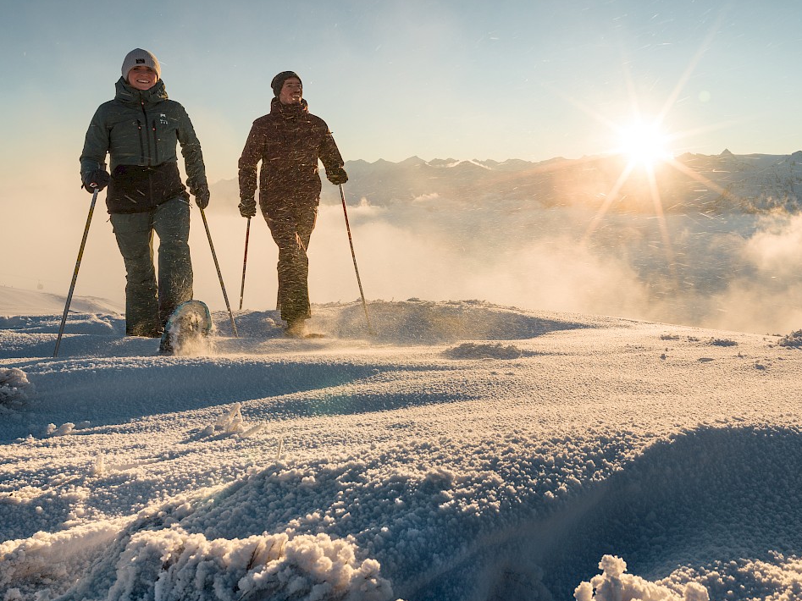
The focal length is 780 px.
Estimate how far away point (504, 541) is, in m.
1.693
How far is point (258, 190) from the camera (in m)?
5.453
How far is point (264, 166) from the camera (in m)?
5.412
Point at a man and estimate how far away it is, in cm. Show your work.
Location: (146, 191)
Opposite edges: (135, 48), (162, 350)
Size in pixels = sqrt((162 - 135)**2 + (350 - 48)**2) = 303 px
Physical size ~ 176.4 cm
Distance = focal length * physical size / size in pixels = 780 * 176.4 / 303 = 454.1 cm
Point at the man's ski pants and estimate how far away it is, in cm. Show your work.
Location: (139, 264)
Opposite edges: (147, 334), (165, 201)
Size in pixels = sqrt((165 - 147)**2 + (334 - 201)**2) = 134 px
Physical size ~ 79.4 cm
Distance = focal length * physical size / size in pixels = 780 * 79.4 / 134 = 462.2 cm
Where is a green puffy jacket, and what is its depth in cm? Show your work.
Location: (141, 144)
Opposite edges: (90, 126), (202, 165)
Size in pixels = sqrt((202 - 90)**2 + (165 - 126)**2) = 119 px
Physical size ~ 67.9 cm
Distance = focal length * physical size / size in pixels = 780 * 67.9 / 119 = 445.1 cm
